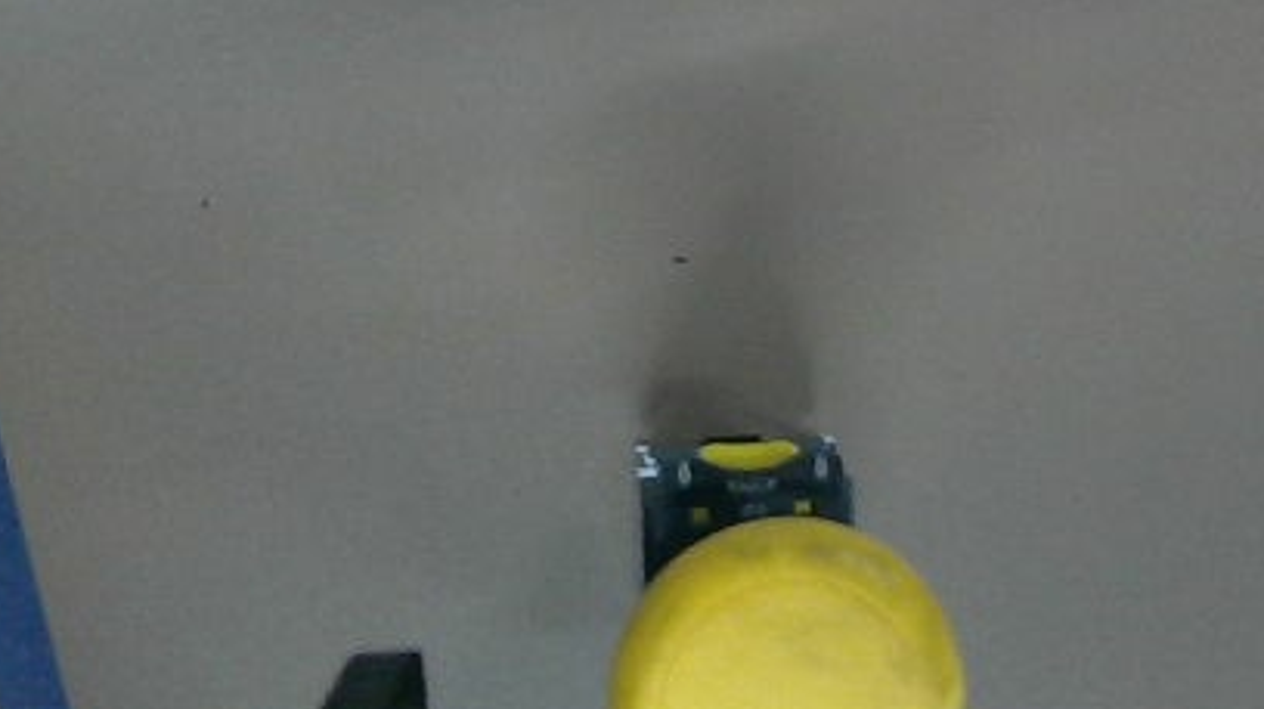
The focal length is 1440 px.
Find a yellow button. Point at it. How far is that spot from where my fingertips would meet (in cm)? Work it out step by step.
Where the fingertips would meet: pixel (855, 679), depth ~ 16.0 cm
Yellow button: pixel (788, 679), depth ~ 15.9 cm
Ahead = object depth - fingertip depth = 15.9 - 16.0 = -0.1 cm
Right of the fingertips ~ -0.8 cm
Down from the fingertips ~ -0.1 cm
Straight-line distance = sqrt(ahead**2 + right**2 + down**2) = sqrt((-0.1)**2 + (-0.8)**2 + (-0.1)**2) = 0.8 cm
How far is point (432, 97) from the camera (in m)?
0.23
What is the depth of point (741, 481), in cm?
19.5
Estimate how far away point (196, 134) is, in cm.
22.1
